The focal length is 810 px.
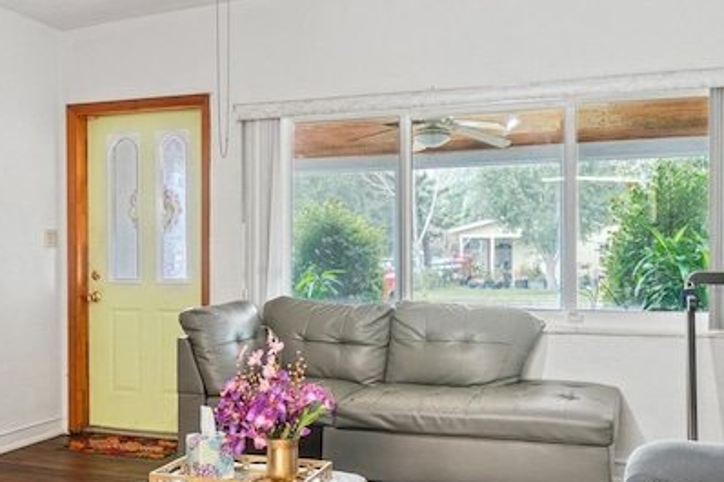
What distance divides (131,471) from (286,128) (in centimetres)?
214

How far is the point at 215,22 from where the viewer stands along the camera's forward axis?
16.2ft

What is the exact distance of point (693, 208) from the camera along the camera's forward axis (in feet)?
13.3

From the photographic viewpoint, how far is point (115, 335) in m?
5.25

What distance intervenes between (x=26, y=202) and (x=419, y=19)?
2660 millimetres

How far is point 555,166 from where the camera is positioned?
428 centimetres

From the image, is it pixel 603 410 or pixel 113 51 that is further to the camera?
pixel 113 51

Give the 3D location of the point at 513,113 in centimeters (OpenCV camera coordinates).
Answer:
(80, -67, 436)

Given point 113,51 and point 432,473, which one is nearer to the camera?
point 432,473

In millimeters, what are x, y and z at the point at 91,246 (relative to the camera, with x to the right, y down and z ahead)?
(-1806, 37, 5316)

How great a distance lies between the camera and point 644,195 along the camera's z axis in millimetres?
4114

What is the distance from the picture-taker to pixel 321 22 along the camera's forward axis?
4682mm

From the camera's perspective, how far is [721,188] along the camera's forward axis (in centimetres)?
392

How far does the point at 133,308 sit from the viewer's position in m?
5.20

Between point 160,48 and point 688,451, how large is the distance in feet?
13.2

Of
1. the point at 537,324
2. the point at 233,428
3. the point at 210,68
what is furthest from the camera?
the point at 210,68

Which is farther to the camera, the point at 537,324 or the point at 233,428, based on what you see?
the point at 537,324

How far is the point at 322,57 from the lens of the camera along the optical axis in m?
4.68

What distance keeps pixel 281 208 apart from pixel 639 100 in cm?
203

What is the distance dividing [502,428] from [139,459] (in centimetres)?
221

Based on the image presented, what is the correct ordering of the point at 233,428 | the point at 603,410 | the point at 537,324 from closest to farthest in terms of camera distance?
the point at 233,428
the point at 603,410
the point at 537,324

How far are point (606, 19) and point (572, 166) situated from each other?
741 mm

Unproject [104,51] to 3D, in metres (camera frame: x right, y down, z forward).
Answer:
(-1.67, -1.23, 5.21)
